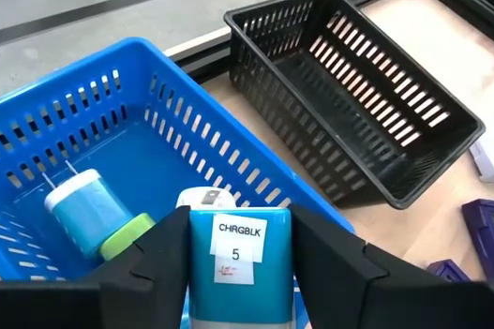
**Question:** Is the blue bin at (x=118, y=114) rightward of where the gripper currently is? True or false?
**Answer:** false

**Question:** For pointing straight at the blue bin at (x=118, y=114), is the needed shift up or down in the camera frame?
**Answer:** up

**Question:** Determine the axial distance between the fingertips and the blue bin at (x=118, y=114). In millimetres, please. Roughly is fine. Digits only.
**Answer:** 82

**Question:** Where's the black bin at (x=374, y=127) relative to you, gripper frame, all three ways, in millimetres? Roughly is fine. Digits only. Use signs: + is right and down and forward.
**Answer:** (118, 0, 141)

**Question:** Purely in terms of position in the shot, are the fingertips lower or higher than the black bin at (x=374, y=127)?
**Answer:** lower

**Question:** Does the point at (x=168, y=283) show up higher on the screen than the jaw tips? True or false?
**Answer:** false

